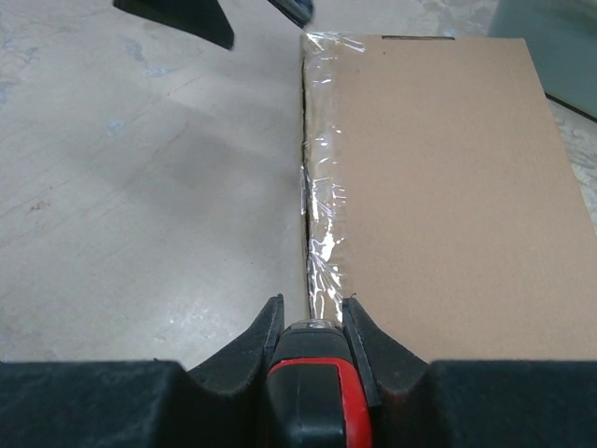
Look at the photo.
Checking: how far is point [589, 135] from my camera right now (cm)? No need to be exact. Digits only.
36
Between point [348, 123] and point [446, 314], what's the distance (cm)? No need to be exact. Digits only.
13
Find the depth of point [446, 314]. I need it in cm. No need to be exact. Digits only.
21
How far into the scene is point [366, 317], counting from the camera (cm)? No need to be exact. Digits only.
12
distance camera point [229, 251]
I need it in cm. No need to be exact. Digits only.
30
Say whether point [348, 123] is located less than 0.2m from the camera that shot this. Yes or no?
no
